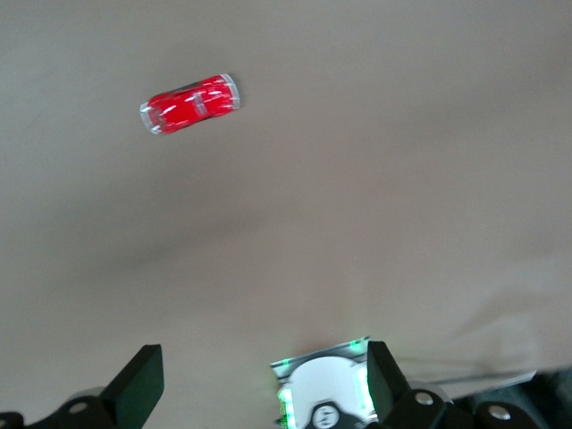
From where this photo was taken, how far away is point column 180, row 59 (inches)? Estimated at 16 in.
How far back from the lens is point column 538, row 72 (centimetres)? Approximately 44 cm.
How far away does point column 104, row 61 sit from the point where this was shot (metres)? About 0.40 m from the camera.
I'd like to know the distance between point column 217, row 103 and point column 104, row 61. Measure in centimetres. 14 cm or so.
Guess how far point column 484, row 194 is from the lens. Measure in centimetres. The depth is 52 cm.
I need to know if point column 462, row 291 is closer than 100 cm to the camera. Yes
